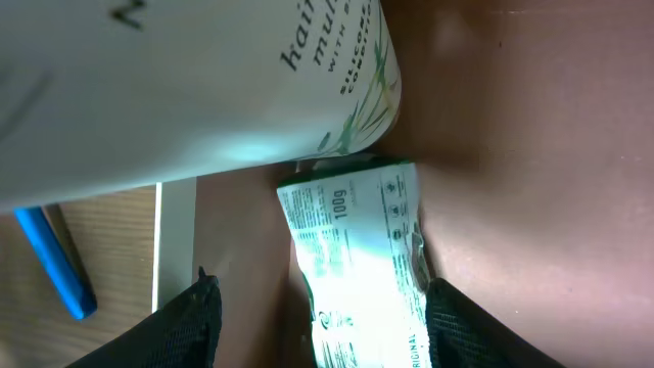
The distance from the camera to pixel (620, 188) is 12.8 centimeters.
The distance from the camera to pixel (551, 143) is 13.3 centimeters.
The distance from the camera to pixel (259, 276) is 13.8 centimeters.
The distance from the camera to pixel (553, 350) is 13.9 centimeters.
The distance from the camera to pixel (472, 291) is 14.5 centimeters.
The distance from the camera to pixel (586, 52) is 12.8 centimeters.
